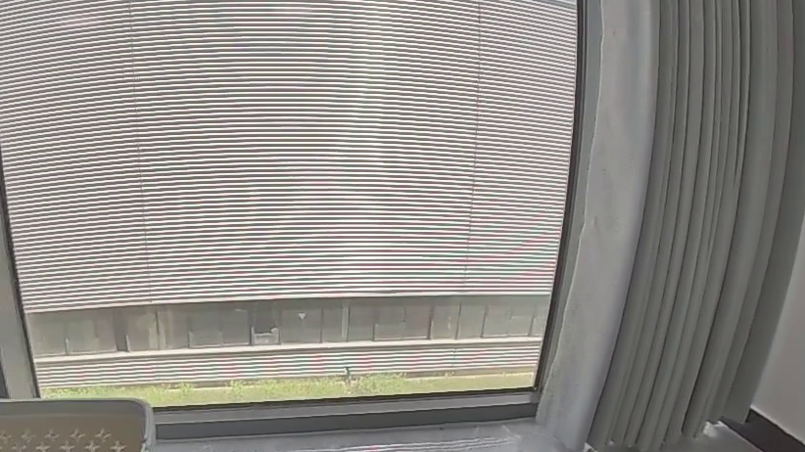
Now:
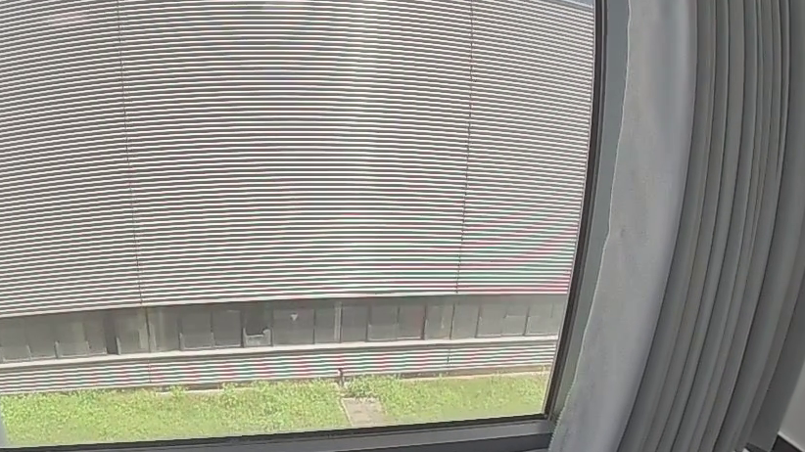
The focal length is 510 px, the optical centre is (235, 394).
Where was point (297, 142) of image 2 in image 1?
[316, 145]
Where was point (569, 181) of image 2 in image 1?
[557, 177]
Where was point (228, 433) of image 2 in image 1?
[252, 400]
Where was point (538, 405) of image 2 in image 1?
[528, 380]
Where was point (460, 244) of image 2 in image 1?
[456, 234]
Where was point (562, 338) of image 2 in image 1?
[548, 320]
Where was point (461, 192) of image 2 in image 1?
[457, 189]
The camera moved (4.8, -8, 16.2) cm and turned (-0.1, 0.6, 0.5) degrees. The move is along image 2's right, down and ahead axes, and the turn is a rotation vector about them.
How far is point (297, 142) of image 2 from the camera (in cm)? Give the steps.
In image 1: (316, 145)
Lens distortion: too large to triangulate
Depth ~ 93.5 cm
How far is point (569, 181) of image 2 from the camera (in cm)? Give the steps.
In image 1: (557, 177)
Lens distortion: too large to triangulate
Depth ~ 98.7 cm
